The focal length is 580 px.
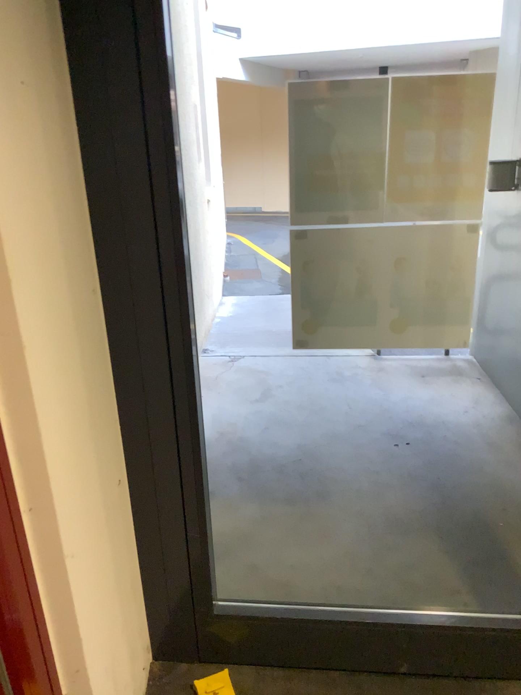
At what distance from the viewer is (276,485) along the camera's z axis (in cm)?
261

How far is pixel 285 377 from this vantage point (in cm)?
365

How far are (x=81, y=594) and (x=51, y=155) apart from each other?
84 cm

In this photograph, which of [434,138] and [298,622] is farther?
[298,622]

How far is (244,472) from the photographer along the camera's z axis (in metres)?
2.72

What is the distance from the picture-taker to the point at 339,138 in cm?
125

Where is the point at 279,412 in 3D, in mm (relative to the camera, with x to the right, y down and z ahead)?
(113, 409, 3238)

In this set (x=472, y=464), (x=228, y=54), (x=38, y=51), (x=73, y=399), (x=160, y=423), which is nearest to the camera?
(x=38, y=51)

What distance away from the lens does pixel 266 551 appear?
220cm

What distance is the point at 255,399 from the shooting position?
11.1ft

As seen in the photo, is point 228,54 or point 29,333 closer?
point 29,333

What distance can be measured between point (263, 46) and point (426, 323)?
7.77 ft

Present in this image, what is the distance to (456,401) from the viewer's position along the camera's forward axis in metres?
3.28

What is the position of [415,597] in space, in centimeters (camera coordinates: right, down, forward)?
(54, 89, 199)

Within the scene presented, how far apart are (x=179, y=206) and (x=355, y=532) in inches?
61.1

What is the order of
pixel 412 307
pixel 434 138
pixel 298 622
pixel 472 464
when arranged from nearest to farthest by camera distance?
pixel 434 138
pixel 412 307
pixel 298 622
pixel 472 464

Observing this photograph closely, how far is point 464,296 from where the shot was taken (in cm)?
135

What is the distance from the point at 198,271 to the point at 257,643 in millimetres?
2254

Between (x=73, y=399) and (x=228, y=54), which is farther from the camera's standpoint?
(x=228, y=54)

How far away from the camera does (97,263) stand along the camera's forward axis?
1.34 metres

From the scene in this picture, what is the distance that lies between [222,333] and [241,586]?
2054 millimetres

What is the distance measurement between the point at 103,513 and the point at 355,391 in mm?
2309

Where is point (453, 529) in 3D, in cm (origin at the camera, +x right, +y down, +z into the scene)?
(76, 75, 227)
